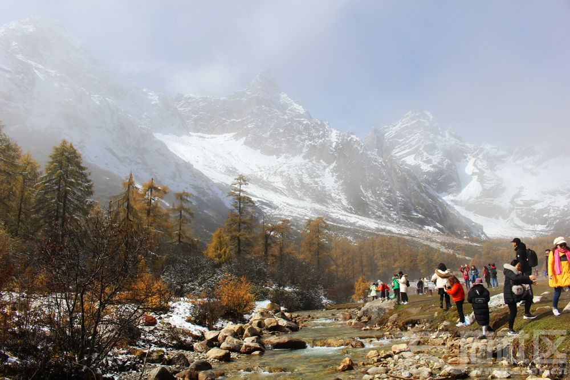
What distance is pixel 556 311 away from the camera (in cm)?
962

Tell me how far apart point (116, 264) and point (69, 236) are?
50.2 inches

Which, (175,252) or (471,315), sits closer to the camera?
(471,315)

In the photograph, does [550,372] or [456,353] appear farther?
[456,353]

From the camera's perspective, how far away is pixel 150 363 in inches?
451

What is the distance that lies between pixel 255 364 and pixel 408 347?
17.9 feet

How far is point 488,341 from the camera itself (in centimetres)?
1055

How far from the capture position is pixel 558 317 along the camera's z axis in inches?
373

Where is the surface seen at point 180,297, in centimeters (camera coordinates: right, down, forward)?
(-675, 699, 2266)

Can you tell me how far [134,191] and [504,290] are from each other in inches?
1302

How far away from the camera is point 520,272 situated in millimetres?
10070

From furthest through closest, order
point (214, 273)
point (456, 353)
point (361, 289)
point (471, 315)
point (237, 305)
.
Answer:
point (361, 289), point (214, 273), point (237, 305), point (471, 315), point (456, 353)

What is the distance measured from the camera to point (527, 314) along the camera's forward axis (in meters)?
10.4

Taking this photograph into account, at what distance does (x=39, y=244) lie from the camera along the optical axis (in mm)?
8156

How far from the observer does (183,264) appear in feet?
119

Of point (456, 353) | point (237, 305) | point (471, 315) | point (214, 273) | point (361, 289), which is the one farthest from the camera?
point (361, 289)

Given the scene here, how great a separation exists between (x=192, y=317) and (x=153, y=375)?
31.2 ft

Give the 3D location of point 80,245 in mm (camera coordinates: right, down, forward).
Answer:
(-4958, 1352, 8453)

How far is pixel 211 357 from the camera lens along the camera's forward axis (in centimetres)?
1327

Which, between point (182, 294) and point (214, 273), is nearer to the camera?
point (182, 294)

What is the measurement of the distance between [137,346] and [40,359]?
16.2 ft

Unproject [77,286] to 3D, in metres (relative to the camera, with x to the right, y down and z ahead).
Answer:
(-4.74, 2.21, 7.97)

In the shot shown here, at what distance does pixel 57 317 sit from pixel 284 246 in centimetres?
5268
